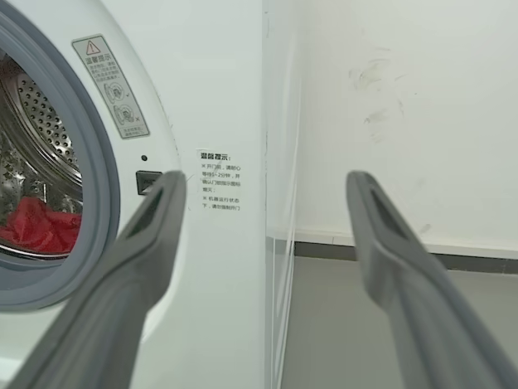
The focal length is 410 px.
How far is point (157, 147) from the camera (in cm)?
32.9
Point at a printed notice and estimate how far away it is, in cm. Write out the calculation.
Location: (98, 57)
Endpoints: (86, 38), (139, 136)
Size in pixels = √((139 - 86)² + (136 - 38)²) = 111 px
Actual size ≈ 8.3 cm
Depth = focal length × actual size / size in pixels = 410 × 8.3 / 111 = 30.7 cm
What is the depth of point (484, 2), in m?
0.771
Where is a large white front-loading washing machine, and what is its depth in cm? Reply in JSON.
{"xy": [16, 41], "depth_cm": 30.9}
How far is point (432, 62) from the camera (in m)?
0.830
